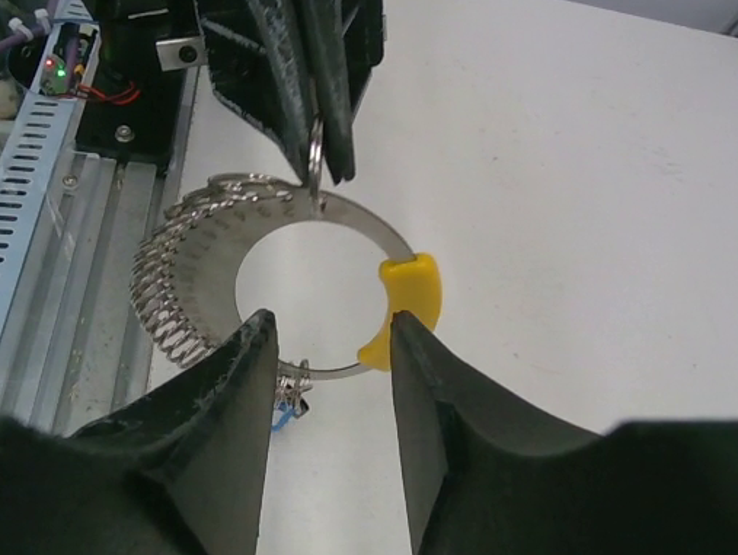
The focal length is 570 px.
Estimate, in the real 3D scene, the distance from the surface at x=307, y=185 to the surface at x=237, y=99. [centimeters]
6.0
How far into the scene is the surface at x=472, y=201, counting from the camera (centimeters)?
48.9
I want to know how far the surface at x=431, y=303 is from the camera. [centimeters]
16.6
Tell me how far into the scene the surface at x=53, y=252 sits, measured from the camera. [centimeters]
36.9
